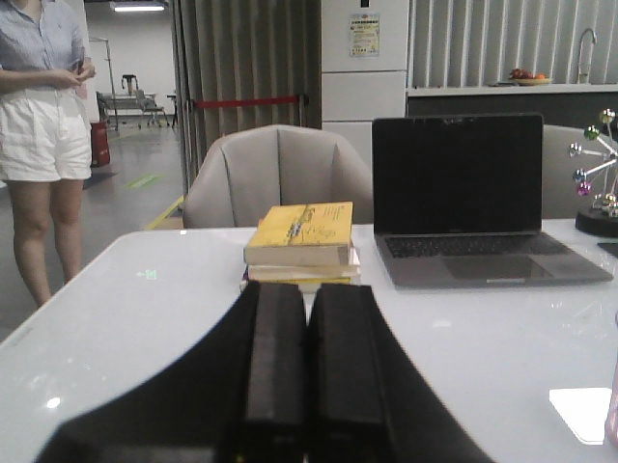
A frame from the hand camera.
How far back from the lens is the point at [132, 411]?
66 mm or so.
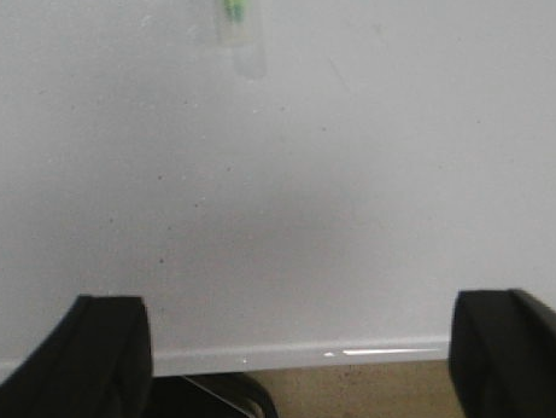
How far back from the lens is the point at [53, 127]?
276 mm or so.
